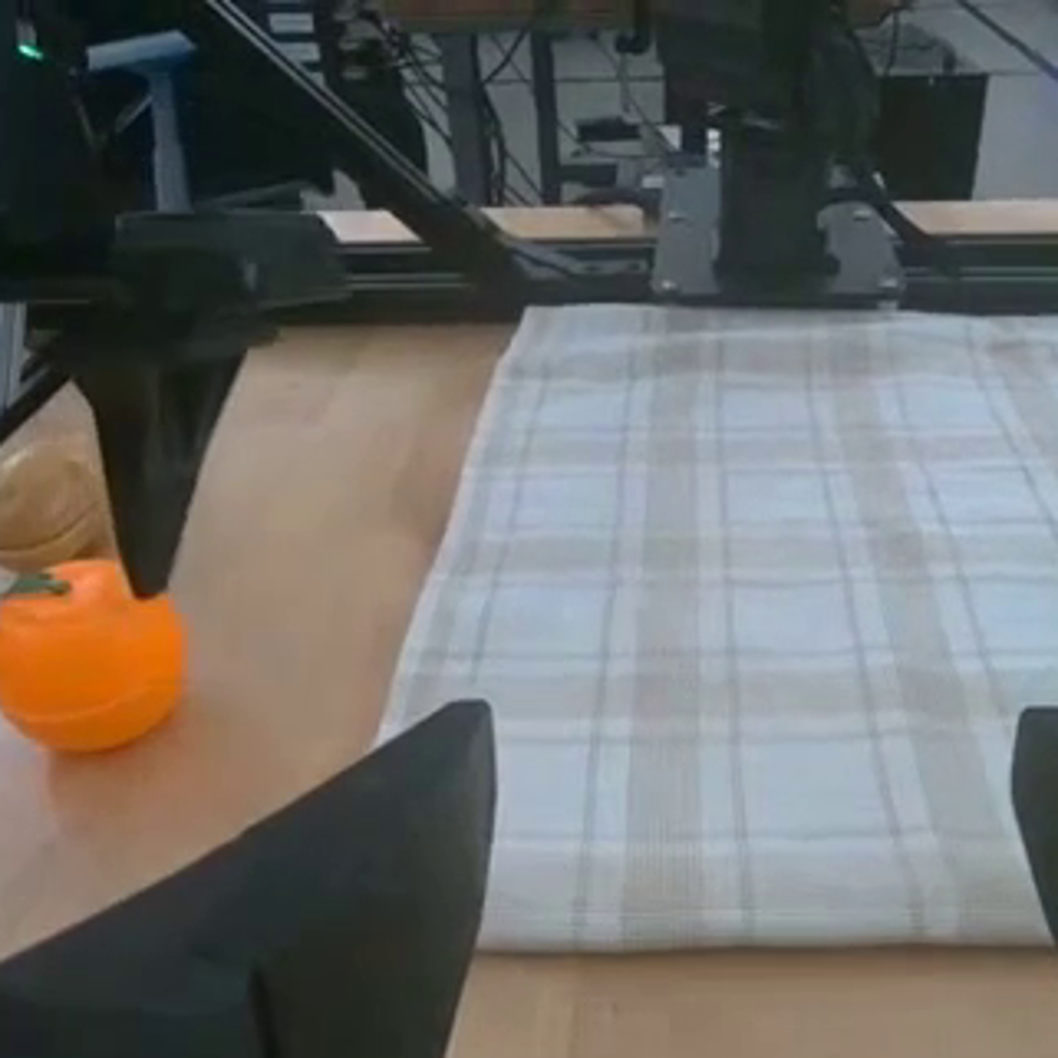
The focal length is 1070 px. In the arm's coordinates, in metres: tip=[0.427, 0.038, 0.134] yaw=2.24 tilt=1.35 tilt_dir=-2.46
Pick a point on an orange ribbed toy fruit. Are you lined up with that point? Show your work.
Orange ribbed toy fruit: pixel (80, 644)
Spot straight below the gripper: below the picture
Offset right in the picture ≈ -0.176 m
Offset up in the picture ≈ 0.156 m
Picture right, in the arm's axes = (cos(yaw), sin(yaw)) = (cos(2.24), sin(2.24)) = (-0.620, 0.784)
Picture up, in the arm's axes = (-sin(yaw), cos(yaw)) = (-0.784, -0.620)
Move = offset right · picture right + offset up · picture up = -0.176 · (-0.620, 0.784) + 0.156 · (-0.784, -0.620) = (-0.013, -0.235) m
Target = tip + move = (0.427, 0.038) + (-0.013, -0.235) = (0.414, -0.197) m
Distance to move = √((-0.013)² + (-0.235)²) = 0.235 m
Lined up (within 0.02 m)? 0.235 ≥ 0.02, so no
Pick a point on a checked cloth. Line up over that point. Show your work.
Checked cloth: pixel (769, 594)
Spot straight below the gripper: below the picture
Offset right in the picture ≈ 0.020 m
Offset up in the picture ≈ 0.221 m
Picture right, in the arm's axes = (cos(yaw), sin(yaw)) = (cos(2.24), sin(2.24)) = (-0.620, 0.784)
Picture up, in the arm's axes = (-sin(yaw), cos(yaw)) = (-0.784, -0.620)
Move = offset right · picture right + offset up · picture up = 0.020 · (-0.620, 0.784) + 0.221 · (-0.784, -0.620) = (-0.186, -0.121) m
Target = tip + move = (0.427, 0.038) + (-0.186, -0.121) = (0.241, -0.083) m
Distance to move = √((-0.186)² + (-0.121)²) = 0.222 m
Lined up before moving (within 0.02 m)? 0.222 ≥ 0.02, so no
